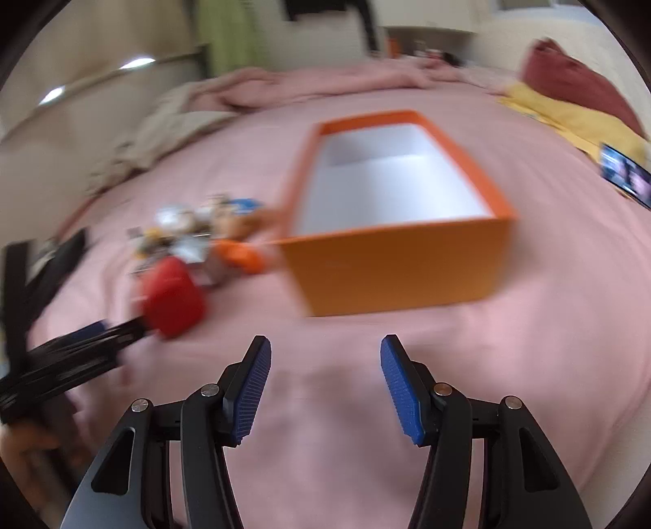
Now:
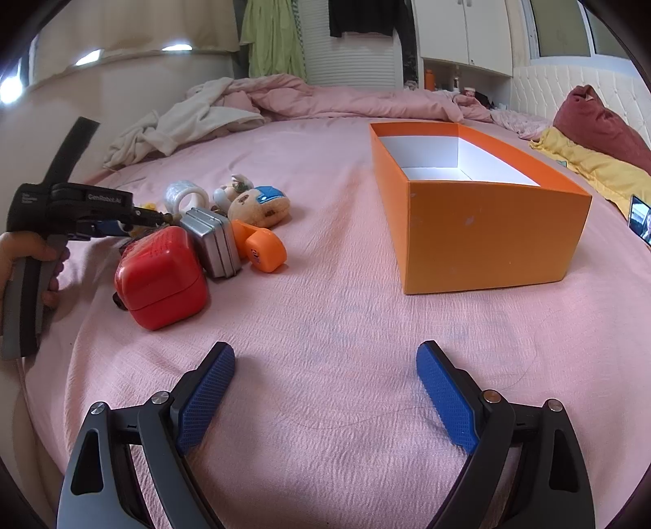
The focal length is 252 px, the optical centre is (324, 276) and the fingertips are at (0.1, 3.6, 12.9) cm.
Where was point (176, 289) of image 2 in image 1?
[182, 307]
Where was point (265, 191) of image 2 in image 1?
[243, 203]
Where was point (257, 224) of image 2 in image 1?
[238, 234]
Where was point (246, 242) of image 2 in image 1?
[230, 257]
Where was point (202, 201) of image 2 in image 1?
[188, 221]
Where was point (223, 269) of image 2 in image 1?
[214, 280]
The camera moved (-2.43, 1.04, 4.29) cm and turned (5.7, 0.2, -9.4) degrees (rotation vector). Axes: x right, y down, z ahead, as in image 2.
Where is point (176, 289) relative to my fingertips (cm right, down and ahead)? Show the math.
In image 1: (182, 307)
Lens distortion: too large to triangulate
Depth by eye ~ 12.1 cm
Right of the camera ~ -8.1 cm
Down from the camera ~ 0.7 cm
From the fingertips = (right, down, depth) - fingertips = (-8.1, 0.7, 12.1) - (0.1, 3.6, 12.9) = (-8.2, -2.9, -0.8) cm
Between the fingers? no
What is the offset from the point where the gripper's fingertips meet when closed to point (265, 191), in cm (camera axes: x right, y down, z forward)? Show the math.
In image 1: (243, 203)
Lens distortion: too large to triangulate
Depth by eye ~ 19.8 cm
Right of the camera ~ -4.9 cm
Down from the camera ~ -7.1 cm
From the fingertips = (right, down, depth) - fingertips = (-4.9, -7.1, 19.8) - (0.1, 3.6, 12.9) = (-5.0, -10.7, 6.9) cm
Between the fingers? no
